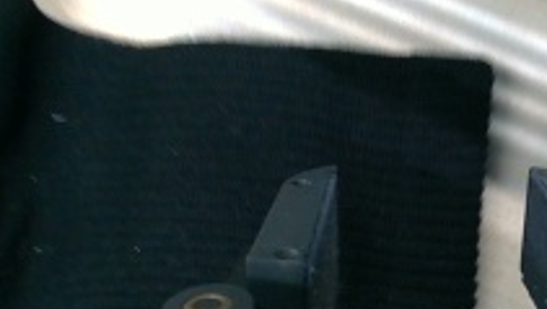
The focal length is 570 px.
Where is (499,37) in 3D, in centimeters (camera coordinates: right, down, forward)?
(5.4, -2.8, 12.9)

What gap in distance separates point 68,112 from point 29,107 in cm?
1.2

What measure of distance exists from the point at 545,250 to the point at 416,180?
3.5 centimetres

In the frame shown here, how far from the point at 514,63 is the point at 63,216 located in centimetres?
11.6

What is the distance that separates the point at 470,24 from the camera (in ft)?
0.43

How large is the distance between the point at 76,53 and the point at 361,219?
0.09 m

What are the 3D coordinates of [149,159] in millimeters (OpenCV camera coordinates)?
(-28, 1, 142)

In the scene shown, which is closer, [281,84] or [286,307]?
[286,307]

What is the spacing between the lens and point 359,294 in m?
0.11

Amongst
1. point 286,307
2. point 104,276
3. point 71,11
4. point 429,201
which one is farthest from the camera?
point 71,11

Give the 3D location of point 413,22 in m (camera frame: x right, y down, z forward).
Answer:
(0.034, -0.033, 0.136)

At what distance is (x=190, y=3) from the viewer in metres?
0.15

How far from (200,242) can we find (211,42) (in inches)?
2.02

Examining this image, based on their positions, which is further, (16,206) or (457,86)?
(16,206)

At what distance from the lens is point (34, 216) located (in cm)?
15.4

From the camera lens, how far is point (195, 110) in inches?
5.46

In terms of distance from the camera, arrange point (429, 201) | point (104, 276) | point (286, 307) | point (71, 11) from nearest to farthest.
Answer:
point (286, 307)
point (429, 201)
point (104, 276)
point (71, 11)

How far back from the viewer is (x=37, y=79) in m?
0.16

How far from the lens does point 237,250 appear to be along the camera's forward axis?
0.420 feet

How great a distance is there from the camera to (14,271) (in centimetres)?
15.3

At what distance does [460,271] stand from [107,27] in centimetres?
11.2

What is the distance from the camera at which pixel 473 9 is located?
0.13m

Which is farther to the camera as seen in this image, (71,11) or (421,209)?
(71,11)
